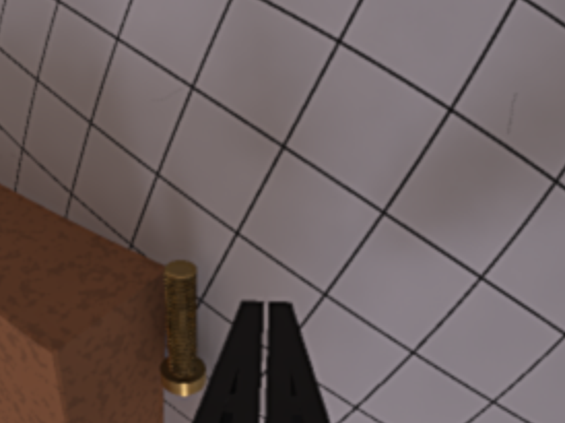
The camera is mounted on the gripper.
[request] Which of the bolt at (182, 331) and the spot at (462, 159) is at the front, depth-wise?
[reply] the spot at (462, 159)
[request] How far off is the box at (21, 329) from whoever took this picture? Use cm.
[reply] approximately 8.5 cm
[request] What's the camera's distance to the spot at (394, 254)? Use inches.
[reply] approximately 3.6 in
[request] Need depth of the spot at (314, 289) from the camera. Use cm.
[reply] approximately 10.3 cm
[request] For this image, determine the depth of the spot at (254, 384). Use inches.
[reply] approximately 2.5 in
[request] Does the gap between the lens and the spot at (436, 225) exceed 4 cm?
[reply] yep
